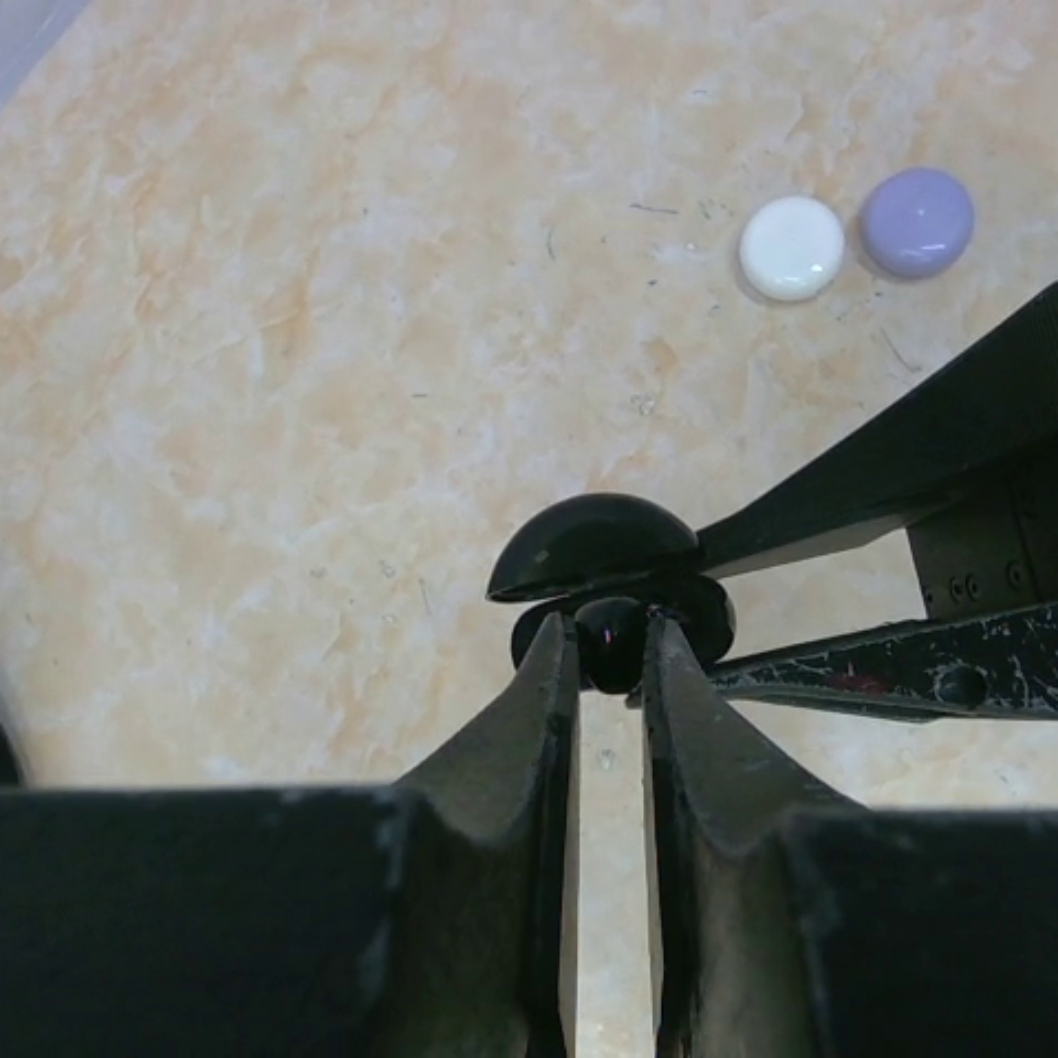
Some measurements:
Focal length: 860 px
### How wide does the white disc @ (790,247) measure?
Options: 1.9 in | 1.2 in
1.9 in

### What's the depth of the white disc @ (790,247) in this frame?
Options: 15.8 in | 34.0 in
15.8 in

